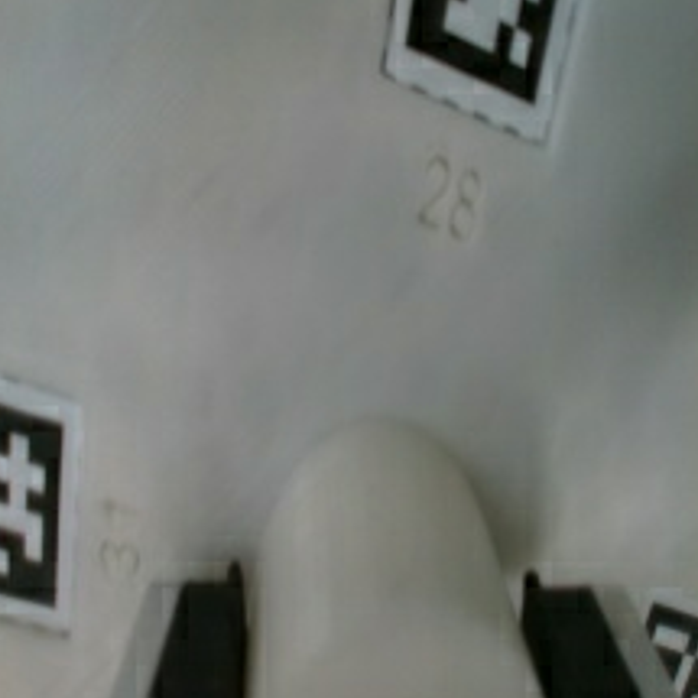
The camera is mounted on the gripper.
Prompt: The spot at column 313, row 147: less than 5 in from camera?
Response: Yes.

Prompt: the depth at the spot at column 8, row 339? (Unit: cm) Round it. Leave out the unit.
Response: 8

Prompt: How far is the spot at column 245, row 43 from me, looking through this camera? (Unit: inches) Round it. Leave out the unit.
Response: 3

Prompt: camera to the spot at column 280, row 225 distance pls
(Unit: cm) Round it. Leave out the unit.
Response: 8

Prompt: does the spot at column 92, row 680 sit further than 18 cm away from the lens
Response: No.

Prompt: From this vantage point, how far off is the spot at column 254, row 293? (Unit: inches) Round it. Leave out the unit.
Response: 3

